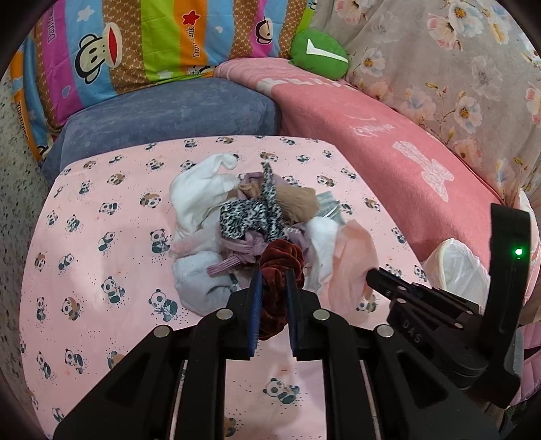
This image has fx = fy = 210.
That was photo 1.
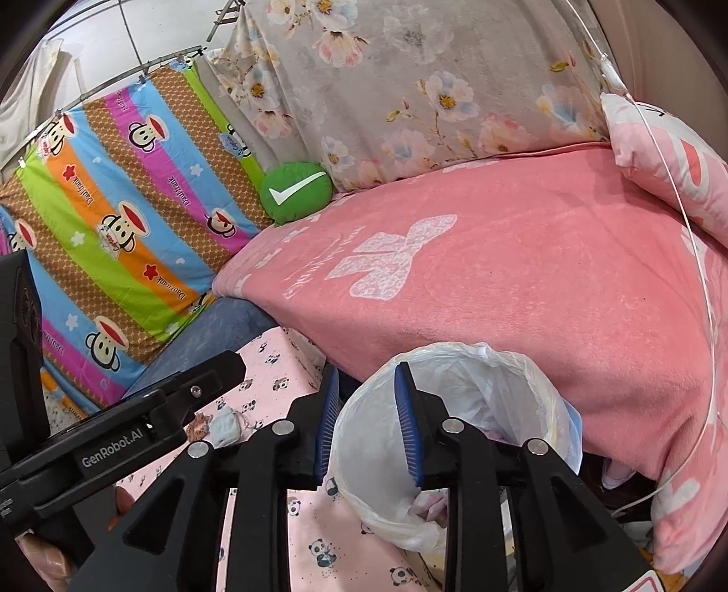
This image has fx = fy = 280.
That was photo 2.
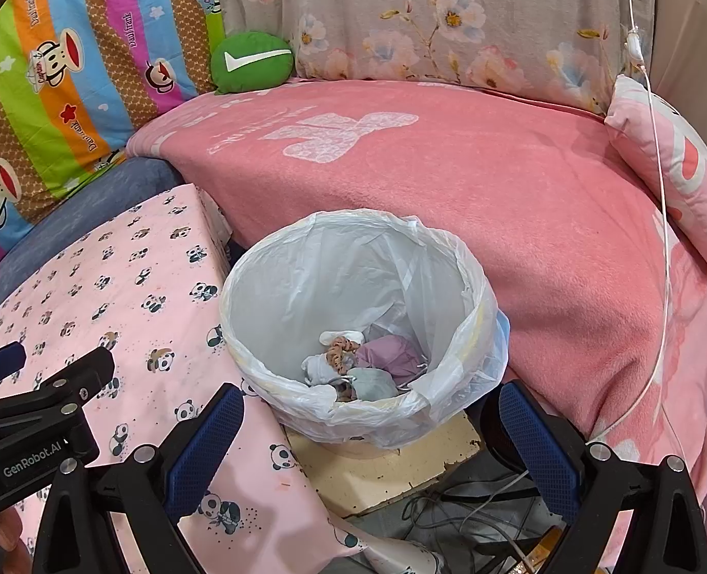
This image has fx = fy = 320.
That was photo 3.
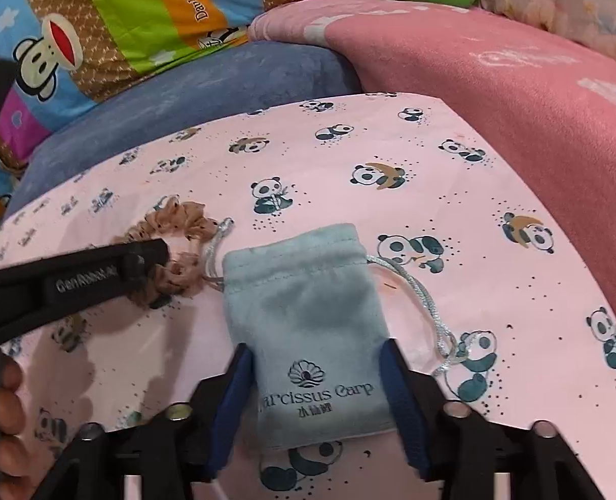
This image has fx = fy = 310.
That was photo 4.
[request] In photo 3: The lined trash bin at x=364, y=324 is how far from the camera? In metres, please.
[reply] 0.474 m
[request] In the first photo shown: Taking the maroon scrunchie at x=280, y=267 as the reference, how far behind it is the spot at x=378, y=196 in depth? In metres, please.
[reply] 0.351 m
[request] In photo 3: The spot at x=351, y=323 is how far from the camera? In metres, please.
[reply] 0.470 m
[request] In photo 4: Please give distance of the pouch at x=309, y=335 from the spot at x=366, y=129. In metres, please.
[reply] 0.184 m
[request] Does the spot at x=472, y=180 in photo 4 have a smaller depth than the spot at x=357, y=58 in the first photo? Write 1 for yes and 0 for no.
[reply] 1
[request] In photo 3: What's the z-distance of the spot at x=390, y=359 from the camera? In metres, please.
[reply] 0.405 m
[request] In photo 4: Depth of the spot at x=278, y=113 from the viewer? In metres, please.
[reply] 0.286 m
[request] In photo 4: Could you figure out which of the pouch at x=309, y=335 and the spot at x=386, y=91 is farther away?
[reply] the spot at x=386, y=91
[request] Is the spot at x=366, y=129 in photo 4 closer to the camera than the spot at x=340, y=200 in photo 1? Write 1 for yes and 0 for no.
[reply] 1
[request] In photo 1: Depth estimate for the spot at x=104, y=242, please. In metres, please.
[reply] 0.205 m
